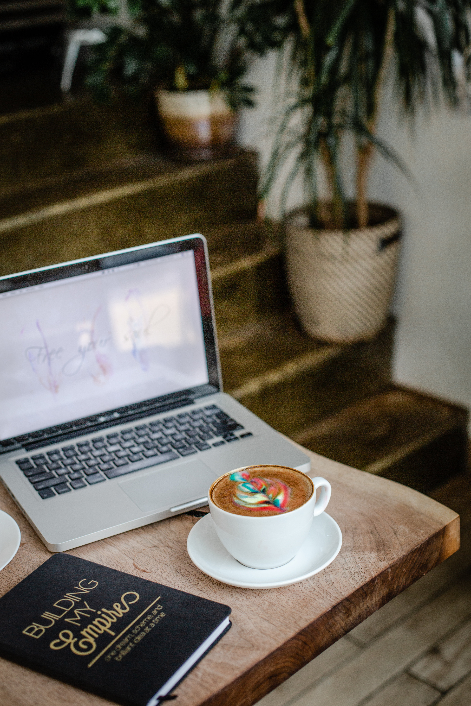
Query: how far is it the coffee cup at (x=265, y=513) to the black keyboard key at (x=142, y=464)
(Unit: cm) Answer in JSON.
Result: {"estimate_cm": 22.6}
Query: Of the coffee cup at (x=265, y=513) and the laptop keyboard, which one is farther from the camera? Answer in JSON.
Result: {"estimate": "laptop keyboard"}
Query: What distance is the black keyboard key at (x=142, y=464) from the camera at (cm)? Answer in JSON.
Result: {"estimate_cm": 116.7}
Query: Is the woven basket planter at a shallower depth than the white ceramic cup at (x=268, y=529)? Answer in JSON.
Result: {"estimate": false}
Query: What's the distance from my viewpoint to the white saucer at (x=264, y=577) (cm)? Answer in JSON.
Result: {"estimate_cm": 99.9}
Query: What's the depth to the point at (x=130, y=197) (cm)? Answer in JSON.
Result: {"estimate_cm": 216.0}
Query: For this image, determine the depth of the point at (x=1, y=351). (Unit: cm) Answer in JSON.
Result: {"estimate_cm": 116.0}
